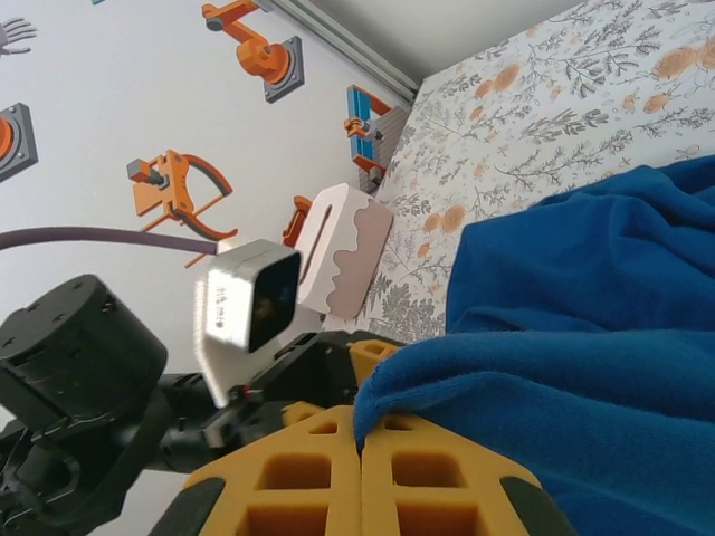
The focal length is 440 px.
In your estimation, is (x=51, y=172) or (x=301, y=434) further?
(x=51, y=172)

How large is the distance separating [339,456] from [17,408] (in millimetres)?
221

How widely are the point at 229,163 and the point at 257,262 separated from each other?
0.57 m

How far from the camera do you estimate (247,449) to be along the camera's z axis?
0.07m

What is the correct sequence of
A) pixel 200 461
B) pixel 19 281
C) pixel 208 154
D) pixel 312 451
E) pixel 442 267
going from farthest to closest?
pixel 208 154 > pixel 19 281 > pixel 442 267 > pixel 200 461 > pixel 312 451

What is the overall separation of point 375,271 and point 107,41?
1.658 feet

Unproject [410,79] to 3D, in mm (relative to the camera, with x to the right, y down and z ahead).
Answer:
(99, -358, 838)

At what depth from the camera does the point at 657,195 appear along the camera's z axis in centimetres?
28.1

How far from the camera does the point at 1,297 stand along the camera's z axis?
1.940 feet

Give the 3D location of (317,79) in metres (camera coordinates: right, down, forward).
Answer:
(-0.072, -0.329, 0.770)

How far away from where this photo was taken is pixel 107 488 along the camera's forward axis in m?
0.23

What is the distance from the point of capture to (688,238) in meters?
0.26

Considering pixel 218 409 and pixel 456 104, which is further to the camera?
pixel 456 104

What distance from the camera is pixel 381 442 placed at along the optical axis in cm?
7.4

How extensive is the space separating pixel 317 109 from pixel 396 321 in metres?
0.42

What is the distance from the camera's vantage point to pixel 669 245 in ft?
0.87

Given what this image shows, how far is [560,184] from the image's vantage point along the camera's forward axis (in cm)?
42.6
